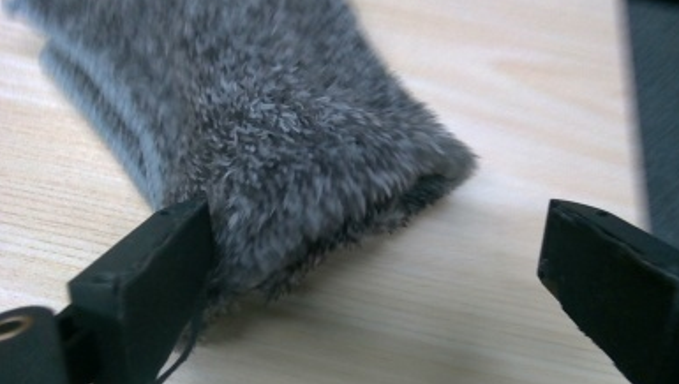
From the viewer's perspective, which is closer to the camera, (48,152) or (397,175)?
(397,175)

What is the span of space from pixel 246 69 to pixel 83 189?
0.236 ft

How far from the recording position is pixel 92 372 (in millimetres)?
59

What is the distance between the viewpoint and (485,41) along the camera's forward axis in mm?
164

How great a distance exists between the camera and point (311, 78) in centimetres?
11.6

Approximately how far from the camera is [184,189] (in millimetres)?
97

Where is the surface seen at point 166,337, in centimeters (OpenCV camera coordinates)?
(-3.2, 2.7, 7.0)

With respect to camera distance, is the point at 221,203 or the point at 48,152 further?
the point at 48,152

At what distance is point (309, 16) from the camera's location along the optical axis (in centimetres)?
14.0

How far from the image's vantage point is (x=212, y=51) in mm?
119

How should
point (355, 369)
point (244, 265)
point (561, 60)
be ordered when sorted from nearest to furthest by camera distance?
1. point (244, 265)
2. point (355, 369)
3. point (561, 60)

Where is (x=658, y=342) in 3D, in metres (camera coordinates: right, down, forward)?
(0.051, 0.024, 0.061)

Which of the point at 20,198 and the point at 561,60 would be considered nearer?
the point at 20,198

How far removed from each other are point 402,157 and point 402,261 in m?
0.044

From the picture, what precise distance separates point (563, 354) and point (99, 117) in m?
0.169

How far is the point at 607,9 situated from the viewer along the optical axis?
175mm

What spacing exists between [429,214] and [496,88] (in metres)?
0.063

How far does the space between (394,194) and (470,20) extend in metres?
0.114

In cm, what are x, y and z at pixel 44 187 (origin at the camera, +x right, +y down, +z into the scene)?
(-10.1, -0.2, 13.0)

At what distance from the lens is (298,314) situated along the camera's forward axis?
11.8 centimetres

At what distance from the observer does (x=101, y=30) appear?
0.446 ft

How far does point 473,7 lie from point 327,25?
0.075 meters

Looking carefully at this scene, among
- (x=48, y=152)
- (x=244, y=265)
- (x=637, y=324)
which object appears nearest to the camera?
(x=637, y=324)
